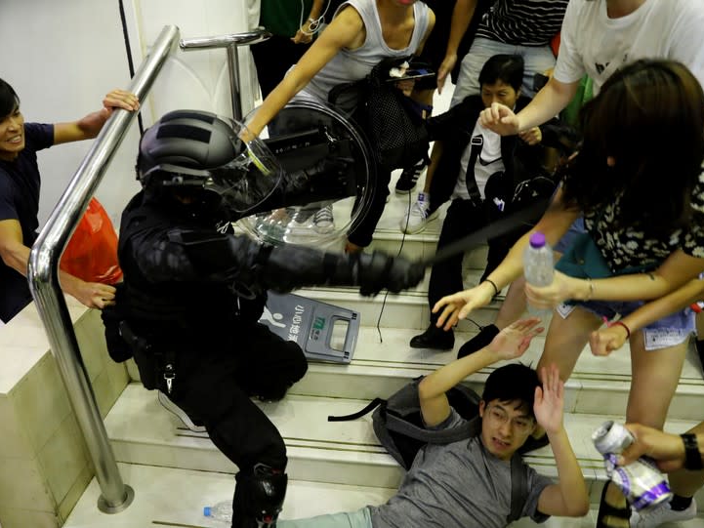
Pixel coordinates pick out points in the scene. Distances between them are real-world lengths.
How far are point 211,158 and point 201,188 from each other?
73 mm

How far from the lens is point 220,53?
2288mm

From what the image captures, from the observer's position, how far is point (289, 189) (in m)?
1.84

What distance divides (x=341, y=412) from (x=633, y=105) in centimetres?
144

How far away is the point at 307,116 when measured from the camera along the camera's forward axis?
80.1 inches

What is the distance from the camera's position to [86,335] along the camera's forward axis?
1812 mm

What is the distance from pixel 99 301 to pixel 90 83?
130 cm

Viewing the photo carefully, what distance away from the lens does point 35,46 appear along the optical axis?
2.39 meters

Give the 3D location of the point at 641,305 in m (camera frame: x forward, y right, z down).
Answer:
(1.34, 0.70, 0.10)

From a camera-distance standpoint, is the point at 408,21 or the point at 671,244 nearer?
the point at 671,244

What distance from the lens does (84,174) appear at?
1432mm

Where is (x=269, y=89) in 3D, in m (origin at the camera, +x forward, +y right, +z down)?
(2.76, -0.41, -0.88)

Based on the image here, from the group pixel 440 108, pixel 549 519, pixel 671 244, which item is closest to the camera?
pixel 671 244

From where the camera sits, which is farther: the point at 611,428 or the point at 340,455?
the point at 340,455

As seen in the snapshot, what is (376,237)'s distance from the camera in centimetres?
235

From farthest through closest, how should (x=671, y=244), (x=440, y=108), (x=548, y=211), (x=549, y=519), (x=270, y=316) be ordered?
(x=440, y=108)
(x=270, y=316)
(x=549, y=519)
(x=548, y=211)
(x=671, y=244)

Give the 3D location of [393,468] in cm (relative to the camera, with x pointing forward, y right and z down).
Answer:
(188, 14, 70)

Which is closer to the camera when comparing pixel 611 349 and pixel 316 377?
pixel 611 349

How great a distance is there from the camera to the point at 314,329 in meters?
2.15

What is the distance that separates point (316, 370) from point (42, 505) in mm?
986

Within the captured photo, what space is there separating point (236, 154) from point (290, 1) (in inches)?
59.2

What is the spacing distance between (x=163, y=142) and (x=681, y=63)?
3.58 feet

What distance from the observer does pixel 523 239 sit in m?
1.48
